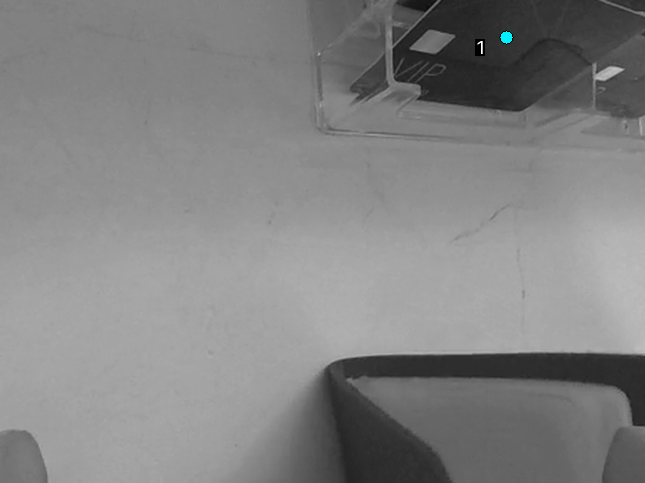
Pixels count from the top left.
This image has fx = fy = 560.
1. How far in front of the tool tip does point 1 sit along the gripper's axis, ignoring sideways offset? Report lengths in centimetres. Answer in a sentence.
Moving straight along its axis, the tool tip reaches the level of point 1 after 10.3 cm.
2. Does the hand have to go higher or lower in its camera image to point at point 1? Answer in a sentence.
Seen from the hand camera, aiming at point 1 calls for a shift up.
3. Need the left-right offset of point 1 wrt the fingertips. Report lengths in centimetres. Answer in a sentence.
I need to move sideways to line up with point 1, and the move is 5.3 cm right.
